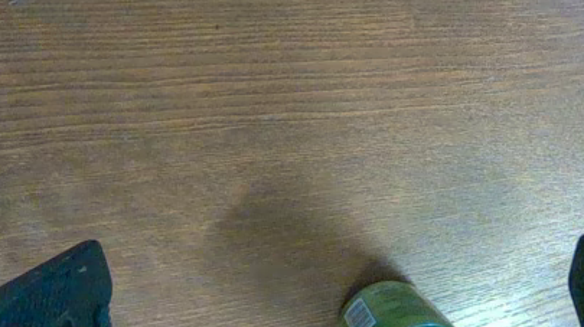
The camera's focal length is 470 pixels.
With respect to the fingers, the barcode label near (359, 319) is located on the right.
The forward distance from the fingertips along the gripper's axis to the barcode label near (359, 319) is 11.2 cm.
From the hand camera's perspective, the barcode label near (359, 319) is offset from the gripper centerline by 15.6 cm down.
